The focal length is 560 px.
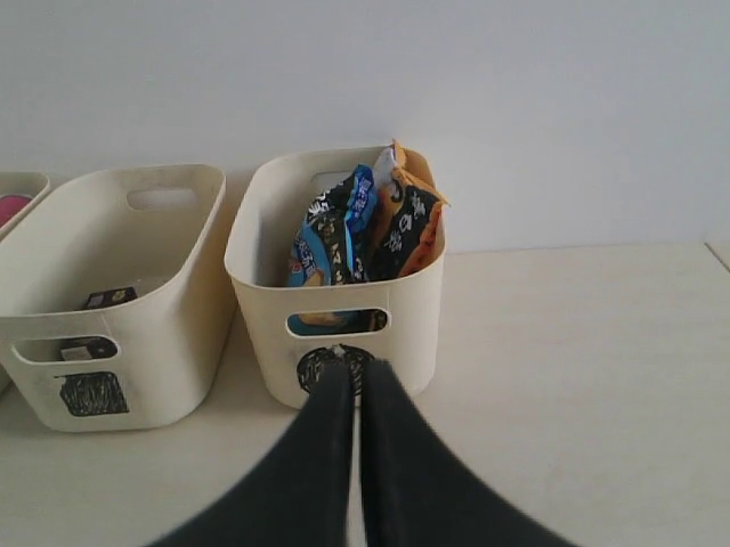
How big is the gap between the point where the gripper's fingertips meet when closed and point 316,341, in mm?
326

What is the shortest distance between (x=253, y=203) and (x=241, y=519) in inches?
20.04

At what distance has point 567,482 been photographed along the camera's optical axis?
0.419 meters

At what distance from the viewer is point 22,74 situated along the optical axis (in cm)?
57.3

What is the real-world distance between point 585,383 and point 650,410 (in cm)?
5.3

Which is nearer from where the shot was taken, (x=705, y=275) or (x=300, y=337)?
(x=300, y=337)

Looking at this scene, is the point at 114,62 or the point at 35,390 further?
the point at 114,62

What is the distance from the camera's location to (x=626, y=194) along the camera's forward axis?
623mm

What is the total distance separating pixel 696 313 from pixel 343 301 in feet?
1.223

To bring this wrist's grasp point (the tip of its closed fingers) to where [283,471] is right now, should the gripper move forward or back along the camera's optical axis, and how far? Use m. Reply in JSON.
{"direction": "back", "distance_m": 0.045}

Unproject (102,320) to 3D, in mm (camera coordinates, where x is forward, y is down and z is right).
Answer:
(410, 52, -188)

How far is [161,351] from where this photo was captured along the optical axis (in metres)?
0.446

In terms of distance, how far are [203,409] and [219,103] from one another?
30.4 centimetres

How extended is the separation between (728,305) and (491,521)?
0.609m

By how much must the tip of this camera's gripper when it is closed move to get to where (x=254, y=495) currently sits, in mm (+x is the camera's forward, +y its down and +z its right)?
(-51, -2, -13)

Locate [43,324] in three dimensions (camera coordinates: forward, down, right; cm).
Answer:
(41.0, 5.4, -23.0)

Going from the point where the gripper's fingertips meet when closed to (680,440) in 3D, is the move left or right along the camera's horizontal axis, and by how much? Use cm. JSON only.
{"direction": "right", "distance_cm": 24.7}

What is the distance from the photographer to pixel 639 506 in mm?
399

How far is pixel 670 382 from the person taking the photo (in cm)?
48.9

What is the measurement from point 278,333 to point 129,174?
0.297 metres

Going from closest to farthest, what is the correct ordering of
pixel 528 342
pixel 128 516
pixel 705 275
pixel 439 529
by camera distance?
pixel 439 529
pixel 128 516
pixel 528 342
pixel 705 275

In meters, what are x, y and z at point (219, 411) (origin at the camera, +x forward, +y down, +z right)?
(0.506, 0.146, -0.128)

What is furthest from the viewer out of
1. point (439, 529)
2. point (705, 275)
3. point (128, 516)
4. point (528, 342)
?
point (705, 275)

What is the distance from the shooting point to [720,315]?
1.813 ft

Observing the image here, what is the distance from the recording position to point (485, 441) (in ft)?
1.493

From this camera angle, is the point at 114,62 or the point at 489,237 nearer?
the point at 114,62

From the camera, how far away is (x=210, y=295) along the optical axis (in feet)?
1.646
